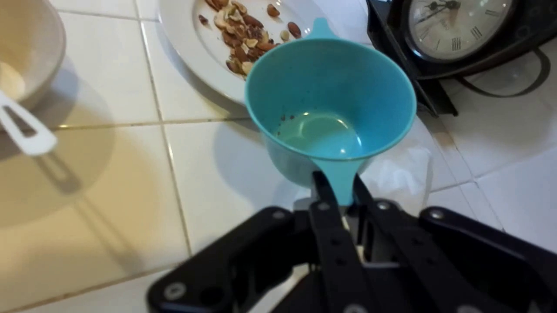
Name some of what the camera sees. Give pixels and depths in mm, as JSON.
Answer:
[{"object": "white plate", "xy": [185, 48], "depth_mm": 282}, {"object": "light blue measuring cup", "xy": [335, 91], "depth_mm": 215}]

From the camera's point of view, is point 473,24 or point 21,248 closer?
point 21,248

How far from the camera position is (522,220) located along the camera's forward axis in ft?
1.24

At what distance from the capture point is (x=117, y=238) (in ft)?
0.69

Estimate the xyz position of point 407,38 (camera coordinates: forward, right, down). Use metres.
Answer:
(0.424, 0.170, -0.157)

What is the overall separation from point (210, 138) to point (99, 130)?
0.08 m

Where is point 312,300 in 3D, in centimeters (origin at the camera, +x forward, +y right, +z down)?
(8.3, 0.9, 3.7)

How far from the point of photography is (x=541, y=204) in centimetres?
35.9

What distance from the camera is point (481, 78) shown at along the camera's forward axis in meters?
0.39

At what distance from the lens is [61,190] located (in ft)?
0.68

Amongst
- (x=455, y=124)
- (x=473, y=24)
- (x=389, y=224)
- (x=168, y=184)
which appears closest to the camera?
(x=389, y=224)

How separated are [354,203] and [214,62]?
0.681ft

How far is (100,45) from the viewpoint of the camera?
0.879 feet

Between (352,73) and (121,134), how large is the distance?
17.5cm

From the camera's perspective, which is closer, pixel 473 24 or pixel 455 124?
pixel 473 24

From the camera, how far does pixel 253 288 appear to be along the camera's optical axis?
0.349ft

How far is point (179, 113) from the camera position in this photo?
27.2cm
